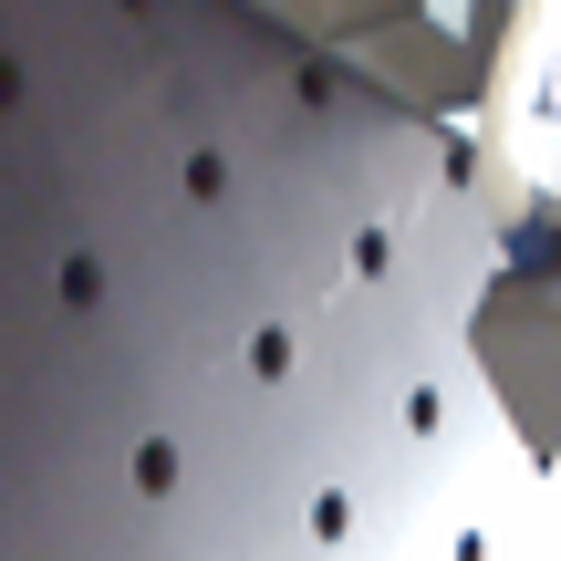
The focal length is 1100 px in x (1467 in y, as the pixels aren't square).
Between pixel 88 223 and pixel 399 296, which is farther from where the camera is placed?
pixel 399 296

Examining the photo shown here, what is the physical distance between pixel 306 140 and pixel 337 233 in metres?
0.013

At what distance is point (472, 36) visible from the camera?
17.9 cm

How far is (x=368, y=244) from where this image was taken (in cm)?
19.3

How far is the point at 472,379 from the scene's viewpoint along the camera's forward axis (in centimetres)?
20.2

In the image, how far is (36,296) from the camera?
5.97 inches

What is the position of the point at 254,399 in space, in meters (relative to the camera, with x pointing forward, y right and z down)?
(0.173, -0.004, 0.014)

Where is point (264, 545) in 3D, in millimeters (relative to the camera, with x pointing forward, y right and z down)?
(174, -3, 32)

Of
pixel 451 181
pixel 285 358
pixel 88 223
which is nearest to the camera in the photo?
pixel 88 223

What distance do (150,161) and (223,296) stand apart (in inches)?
0.79

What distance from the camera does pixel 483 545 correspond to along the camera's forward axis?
0.669 feet

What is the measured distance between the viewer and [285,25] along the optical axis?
17.5 cm

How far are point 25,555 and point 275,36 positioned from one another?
0.073 meters

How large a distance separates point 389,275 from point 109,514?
0.060 m

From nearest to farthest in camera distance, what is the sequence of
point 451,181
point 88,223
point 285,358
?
point 88,223, point 285,358, point 451,181

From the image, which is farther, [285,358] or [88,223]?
[285,358]

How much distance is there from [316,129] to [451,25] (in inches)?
1.17

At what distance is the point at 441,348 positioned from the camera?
0.645ft

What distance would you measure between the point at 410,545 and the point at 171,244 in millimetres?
63

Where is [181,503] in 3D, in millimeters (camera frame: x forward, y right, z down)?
(165, -15, 26)

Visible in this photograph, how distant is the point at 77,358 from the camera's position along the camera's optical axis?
6.12 inches

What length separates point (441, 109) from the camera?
0.188m

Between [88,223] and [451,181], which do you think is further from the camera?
[451,181]
